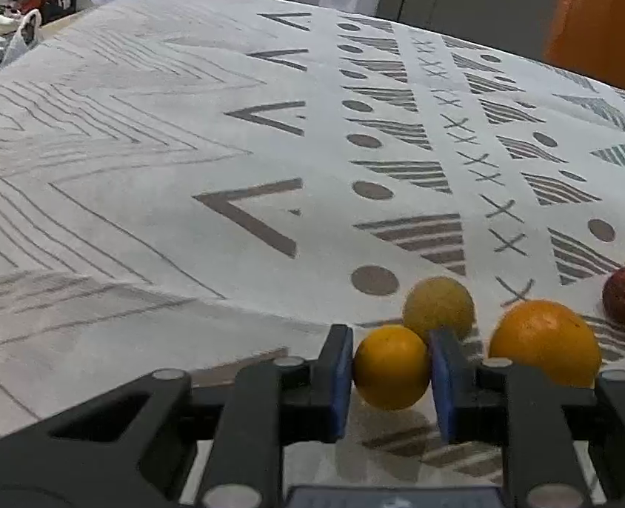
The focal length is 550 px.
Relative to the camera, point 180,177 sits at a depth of 231 mm.
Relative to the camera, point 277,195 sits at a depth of 232 mm.
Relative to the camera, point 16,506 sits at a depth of 58 mm.
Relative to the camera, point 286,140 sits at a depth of 270 mm.
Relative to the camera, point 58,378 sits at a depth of 154 mm.
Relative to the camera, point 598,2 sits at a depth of 599 mm.
